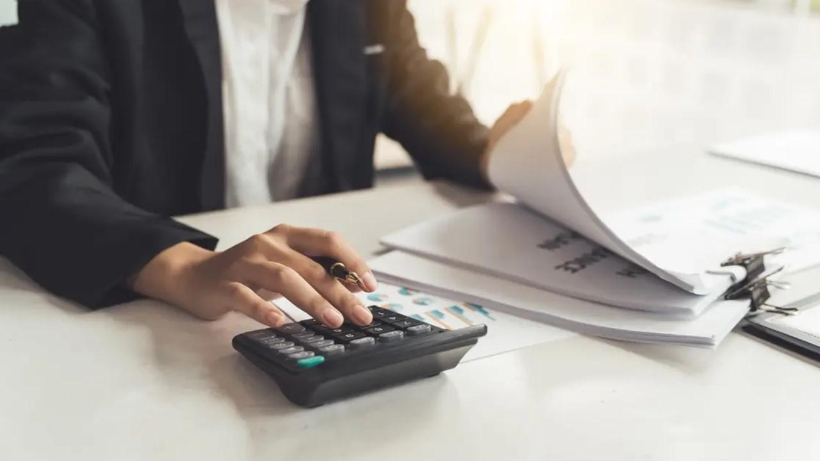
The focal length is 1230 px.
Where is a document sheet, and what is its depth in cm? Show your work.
Location: (559, 303)
Opposite edges: (372, 267), (726, 333)
Size in pixels = sqrt((726 - 372)^2 + (333 - 267)^2) = 360 px
Actual size: about 26.5 cm
Depth = focal length * actual size / size in pixels = 1230 * 26.5 / 360 = 90.5 cm
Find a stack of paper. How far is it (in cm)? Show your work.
Location: (582, 251)
Opposite edges: (388, 235), (772, 262)
Size in pixels = sqrt((772 - 388)^2 + (262 - 235)^2) = 385 px
Actual size: about 30.5 cm
Depth = focal length * actual size / size in pixels = 1230 * 30.5 / 385 = 97.4 cm
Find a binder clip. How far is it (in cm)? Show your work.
Location: (757, 282)
Opposite edges: (741, 253), (773, 312)
Size in pixels = sqrt((773 - 741)^2 + (312 - 253)^2) = 67 px
Actual size: about 5.0 cm
Depth = focal length * actual size / size in pixels = 1230 * 5.0 / 67 = 91.8 cm
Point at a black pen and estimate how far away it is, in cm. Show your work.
Location: (339, 271)
Opposite edges: (311, 257), (364, 287)
Size in pixels = sqrt((364 - 311)^2 + (287 - 257)^2) = 61 px
Actual size: about 4.3 cm
Depth = focal length * actual size / size in pixels = 1230 * 4.3 / 61 = 86.7 cm
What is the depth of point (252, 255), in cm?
88.8
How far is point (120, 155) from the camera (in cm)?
120.0
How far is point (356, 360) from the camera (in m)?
0.77
